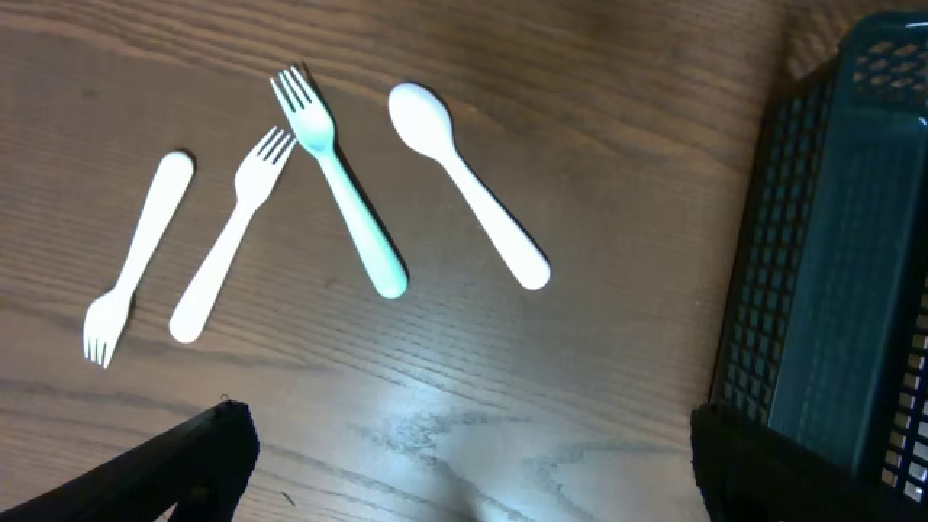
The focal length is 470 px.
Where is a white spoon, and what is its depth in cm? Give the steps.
Position in the image: (467, 183)
Endpoints: (395, 87), (549, 279)
Apparent span = √((549 - 395)² + (279 - 87)²) = 246 px
Real span ≈ 16.0 cm
Depth = focal length · real span / apparent span = 470 · 16.0 / 246 = 30.6 cm
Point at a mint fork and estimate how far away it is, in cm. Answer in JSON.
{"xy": [341, 189], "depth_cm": 31.0}
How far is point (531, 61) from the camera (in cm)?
30.3
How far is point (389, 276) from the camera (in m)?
0.311
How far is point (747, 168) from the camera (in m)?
0.302
